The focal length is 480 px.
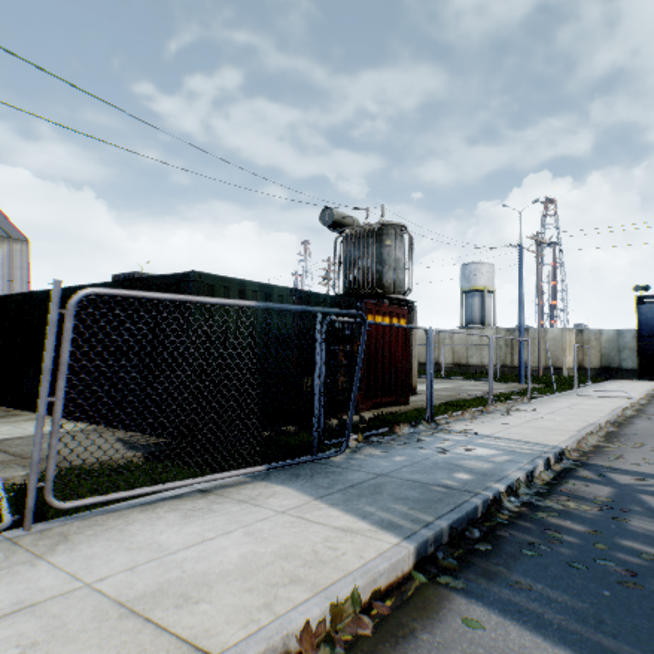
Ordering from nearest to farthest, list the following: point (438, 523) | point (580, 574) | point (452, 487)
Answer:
point (580, 574), point (438, 523), point (452, 487)

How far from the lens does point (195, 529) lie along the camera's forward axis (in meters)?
4.52

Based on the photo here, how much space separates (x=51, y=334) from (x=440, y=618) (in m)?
3.81

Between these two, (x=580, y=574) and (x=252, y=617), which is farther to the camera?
(x=580, y=574)

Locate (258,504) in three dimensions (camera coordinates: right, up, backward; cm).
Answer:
(-67, -186, -522)

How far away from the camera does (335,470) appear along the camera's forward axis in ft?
21.8

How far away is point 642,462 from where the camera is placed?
7.83 meters

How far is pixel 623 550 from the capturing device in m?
4.31

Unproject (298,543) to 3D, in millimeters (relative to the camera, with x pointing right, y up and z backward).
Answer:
(-204, -1818, -4166)

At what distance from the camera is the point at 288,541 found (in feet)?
13.8

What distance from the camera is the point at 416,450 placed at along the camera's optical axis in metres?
7.91

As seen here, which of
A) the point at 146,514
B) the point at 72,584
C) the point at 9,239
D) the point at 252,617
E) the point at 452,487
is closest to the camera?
the point at 252,617

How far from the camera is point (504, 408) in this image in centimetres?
1328

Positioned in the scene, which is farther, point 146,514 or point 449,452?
point 449,452

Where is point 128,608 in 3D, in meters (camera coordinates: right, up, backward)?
(-1.20, -1.74, -3.21)

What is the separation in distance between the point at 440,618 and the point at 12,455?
693cm

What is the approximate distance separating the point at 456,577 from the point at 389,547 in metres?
0.59

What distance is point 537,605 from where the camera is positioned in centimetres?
342

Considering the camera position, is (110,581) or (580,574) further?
(580,574)

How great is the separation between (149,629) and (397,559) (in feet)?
5.94

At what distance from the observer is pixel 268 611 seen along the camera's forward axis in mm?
3106

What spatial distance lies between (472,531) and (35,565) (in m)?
3.76

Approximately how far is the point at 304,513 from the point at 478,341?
1332 inches
